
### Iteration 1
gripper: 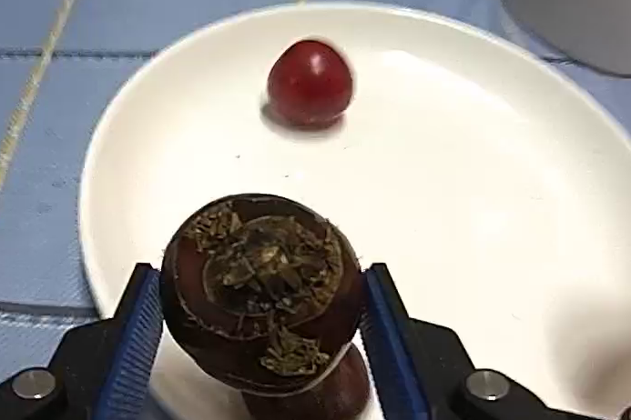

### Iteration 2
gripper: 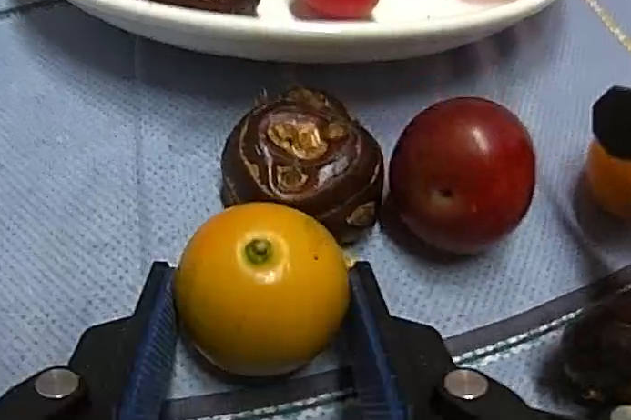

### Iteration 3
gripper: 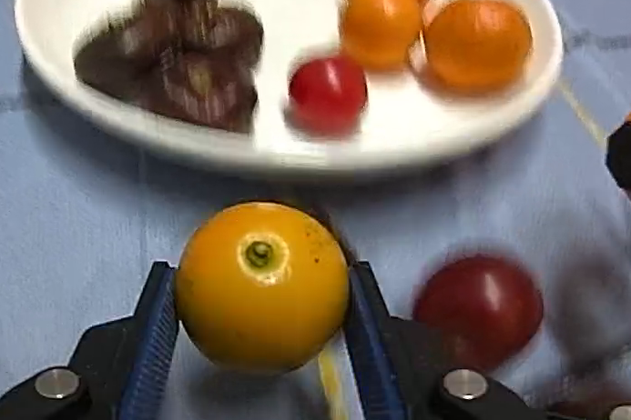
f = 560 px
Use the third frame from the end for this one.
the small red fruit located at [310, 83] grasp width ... 0.04m
